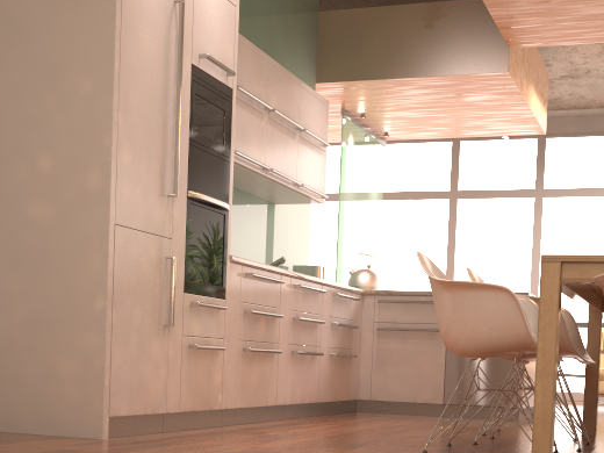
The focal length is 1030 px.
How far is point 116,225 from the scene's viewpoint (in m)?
4.37

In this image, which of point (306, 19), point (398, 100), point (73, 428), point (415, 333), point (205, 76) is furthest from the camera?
point (398, 100)

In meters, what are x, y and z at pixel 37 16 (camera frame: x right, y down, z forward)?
(-1.11, -0.87, 4.57)

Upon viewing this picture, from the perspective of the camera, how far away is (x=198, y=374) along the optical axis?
16.5 ft

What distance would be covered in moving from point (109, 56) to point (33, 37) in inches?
15.4

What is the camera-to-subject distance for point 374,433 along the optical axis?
521 centimetres

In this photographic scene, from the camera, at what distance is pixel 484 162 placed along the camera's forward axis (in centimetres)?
1260

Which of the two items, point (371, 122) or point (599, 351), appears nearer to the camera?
point (599, 351)

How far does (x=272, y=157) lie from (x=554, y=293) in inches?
124

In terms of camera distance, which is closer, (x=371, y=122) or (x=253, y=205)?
(x=253, y=205)

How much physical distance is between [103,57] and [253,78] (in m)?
2.19

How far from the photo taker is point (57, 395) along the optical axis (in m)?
4.31

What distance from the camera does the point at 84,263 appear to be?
4.34m

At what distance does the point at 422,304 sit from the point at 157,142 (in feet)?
10.5

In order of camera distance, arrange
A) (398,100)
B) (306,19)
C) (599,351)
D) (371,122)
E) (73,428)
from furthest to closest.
(371,122) > (398,100) > (306,19) > (599,351) > (73,428)

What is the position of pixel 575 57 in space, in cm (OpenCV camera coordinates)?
(265, -160, 1035)

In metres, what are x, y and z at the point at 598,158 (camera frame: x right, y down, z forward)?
(3.42, -0.76, 12.13)

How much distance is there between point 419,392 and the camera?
23.9 feet

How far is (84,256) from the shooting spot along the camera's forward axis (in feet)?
14.2

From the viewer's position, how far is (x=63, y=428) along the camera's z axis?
428 cm

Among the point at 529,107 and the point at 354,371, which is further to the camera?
the point at 529,107

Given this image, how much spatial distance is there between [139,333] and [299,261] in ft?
12.6

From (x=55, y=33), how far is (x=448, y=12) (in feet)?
14.7
